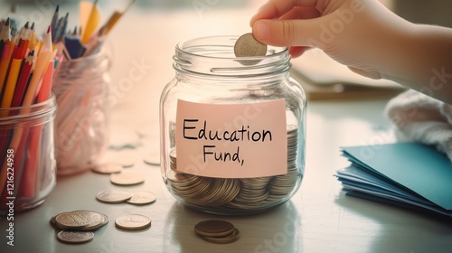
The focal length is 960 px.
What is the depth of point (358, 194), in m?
0.663
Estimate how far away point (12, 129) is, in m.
0.617
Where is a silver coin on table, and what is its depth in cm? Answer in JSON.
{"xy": [78, 219], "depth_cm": 61.5}
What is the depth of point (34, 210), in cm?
63.7
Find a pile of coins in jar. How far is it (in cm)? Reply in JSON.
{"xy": [237, 187], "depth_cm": 60.7}
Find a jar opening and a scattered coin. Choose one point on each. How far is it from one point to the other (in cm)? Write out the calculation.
Jar opening: pixel (226, 58), depth: about 60.4 cm
Scattered coin: pixel (214, 228), depth: about 59.9 cm
Difference across the image: about 10.7 cm
Depth difference = 60.4 - 59.9 = 0.5 cm
Distance = sqrt(difference across the image^2 + depth difference^2) = sqrt(10.7^2 + 0.5^2) = 10.7 cm
